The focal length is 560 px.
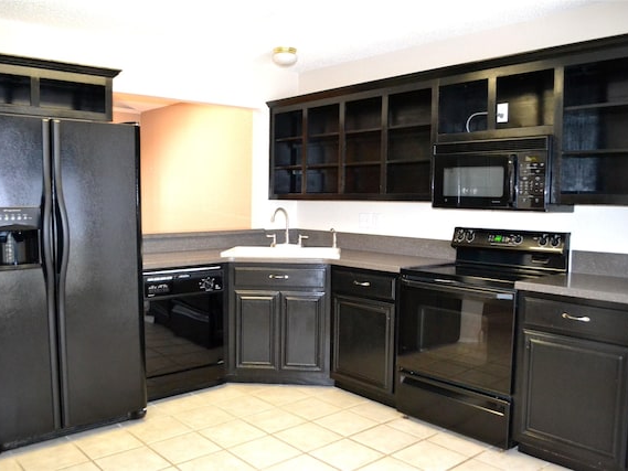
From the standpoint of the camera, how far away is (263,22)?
346 centimetres

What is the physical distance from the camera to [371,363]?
363 cm

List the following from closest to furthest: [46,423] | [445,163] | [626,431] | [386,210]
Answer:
[626,431] → [46,423] → [445,163] → [386,210]

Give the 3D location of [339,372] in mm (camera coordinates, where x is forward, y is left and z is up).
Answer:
(3853, -175, -944)

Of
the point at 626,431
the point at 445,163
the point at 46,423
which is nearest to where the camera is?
the point at 626,431

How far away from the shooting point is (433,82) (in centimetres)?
357

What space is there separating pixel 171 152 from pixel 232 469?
4.41 meters

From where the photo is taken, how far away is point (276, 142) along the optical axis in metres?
4.67

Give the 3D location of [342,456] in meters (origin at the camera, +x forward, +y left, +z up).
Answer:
(2.90, -0.15, -1.14)

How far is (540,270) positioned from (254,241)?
233 cm

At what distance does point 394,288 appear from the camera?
137 inches

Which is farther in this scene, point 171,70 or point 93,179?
point 171,70

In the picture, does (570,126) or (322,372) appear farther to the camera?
(322,372)

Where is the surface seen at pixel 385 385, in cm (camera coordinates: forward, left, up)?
(355, -46, -95)

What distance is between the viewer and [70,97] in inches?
144

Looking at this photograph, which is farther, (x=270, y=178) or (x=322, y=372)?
(x=270, y=178)

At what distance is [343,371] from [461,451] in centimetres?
106

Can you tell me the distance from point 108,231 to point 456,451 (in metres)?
2.24

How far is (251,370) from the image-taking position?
12.9ft

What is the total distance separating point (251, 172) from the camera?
484 cm

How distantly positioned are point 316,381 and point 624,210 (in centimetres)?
222

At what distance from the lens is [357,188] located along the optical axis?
4.45m

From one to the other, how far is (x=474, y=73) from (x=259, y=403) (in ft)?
8.08
